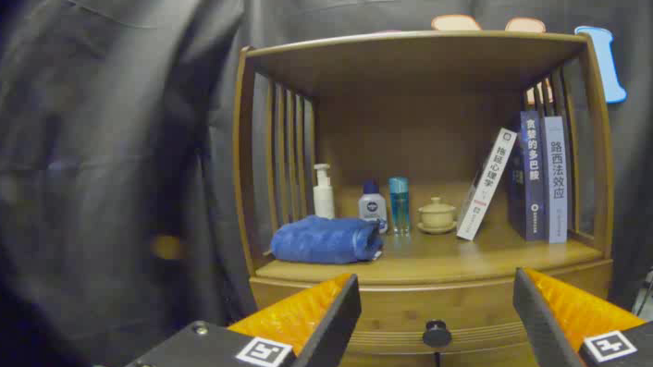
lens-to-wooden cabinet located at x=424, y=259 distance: 46.2 centimetres
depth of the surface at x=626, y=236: 59.6 centimetres
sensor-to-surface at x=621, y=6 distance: 48.0 centimetres
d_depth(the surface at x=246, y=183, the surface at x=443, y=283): 8.7 centimetres
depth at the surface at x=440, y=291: 35.6 centimetres
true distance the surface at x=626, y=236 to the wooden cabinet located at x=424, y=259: 78.3 centimetres
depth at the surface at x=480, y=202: 50.7 centimetres
